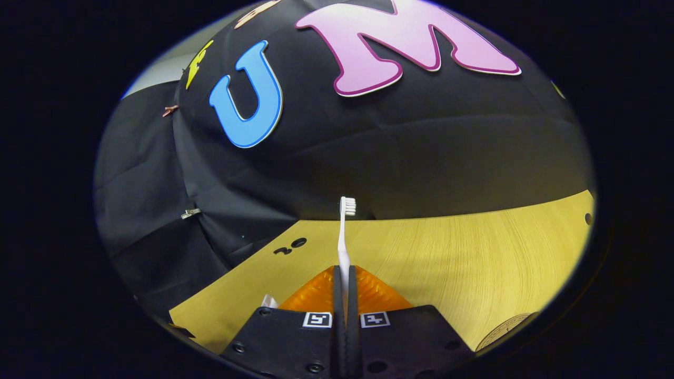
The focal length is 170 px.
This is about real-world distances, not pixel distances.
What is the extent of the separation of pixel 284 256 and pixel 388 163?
350 millimetres

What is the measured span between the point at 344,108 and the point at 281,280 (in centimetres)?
40.2

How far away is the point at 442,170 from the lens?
259 mm

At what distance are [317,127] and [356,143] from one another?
88 mm

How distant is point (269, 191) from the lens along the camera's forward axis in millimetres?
522

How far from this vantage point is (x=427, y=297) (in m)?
0.168

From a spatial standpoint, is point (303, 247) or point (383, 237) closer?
point (383, 237)

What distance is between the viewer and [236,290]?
283 mm

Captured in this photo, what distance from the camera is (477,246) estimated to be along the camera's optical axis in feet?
0.663

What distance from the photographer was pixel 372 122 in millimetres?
262

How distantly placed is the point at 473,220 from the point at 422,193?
0.437ft

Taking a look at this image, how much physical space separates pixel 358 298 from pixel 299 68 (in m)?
0.388

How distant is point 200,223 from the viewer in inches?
26.74

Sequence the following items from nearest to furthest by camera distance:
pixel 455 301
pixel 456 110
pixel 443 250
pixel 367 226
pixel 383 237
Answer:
pixel 455 301 < pixel 456 110 < pixel 443 250 < pixel 383 237 < pixel 367 226

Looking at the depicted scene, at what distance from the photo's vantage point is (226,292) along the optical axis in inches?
10.82

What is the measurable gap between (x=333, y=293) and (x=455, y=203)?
0.311m

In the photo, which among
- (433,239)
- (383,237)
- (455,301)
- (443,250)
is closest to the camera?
(455,301)

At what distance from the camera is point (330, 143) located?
1.063 ft

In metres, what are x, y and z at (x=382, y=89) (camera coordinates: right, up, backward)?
(0.071, 0.190, -0.216)

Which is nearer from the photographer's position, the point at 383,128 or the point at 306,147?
the point at 383,128

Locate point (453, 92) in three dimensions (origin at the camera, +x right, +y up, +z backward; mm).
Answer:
(176, 176, -165)

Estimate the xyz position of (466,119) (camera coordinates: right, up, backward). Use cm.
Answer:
(20.2, 13.4, -18.3)

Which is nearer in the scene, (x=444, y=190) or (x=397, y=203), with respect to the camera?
(x=444, y=190)
